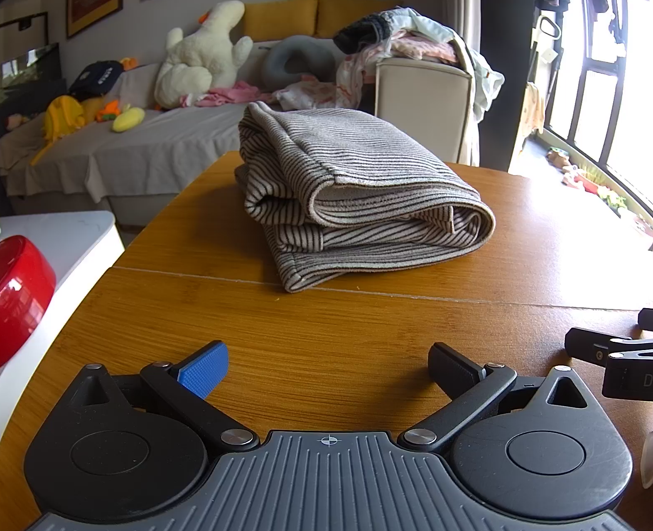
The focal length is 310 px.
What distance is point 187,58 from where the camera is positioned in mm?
1103

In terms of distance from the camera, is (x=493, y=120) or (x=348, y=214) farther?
(x=493, y=120)

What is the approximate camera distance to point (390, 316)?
17.6 cm

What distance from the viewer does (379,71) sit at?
646mm

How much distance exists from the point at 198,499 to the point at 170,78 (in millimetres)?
1620

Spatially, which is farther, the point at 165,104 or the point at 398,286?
the point at 165,104

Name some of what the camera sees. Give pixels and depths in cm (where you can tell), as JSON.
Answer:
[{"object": "striped garment", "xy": [352, 205], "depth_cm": 18.4}, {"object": "glossy red bowl", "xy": [18, 296]}, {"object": "cream plush duck", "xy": [202, 55], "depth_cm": 107.8}, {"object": "wooden table", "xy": [369, 338], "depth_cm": 16.4}, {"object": "beige chair", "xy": [418, 105], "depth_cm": 67.1}, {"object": "grey-covered sofa", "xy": [119, 151], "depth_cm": 89.5}]

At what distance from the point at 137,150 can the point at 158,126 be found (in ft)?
0.480

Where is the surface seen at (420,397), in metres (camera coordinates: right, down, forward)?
(0.045, 0.063, 0.135)

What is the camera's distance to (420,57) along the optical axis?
0.637 m

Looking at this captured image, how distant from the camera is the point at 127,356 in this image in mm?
148

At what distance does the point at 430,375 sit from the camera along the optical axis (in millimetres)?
141

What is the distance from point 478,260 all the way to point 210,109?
3.743 feet

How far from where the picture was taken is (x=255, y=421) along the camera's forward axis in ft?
0.412

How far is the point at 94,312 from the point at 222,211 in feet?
0.480

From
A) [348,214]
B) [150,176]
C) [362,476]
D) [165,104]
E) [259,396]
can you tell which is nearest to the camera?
[362,476]

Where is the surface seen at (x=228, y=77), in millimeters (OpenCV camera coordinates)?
(-421, -814, 1120)

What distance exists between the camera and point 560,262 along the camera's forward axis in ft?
0.720
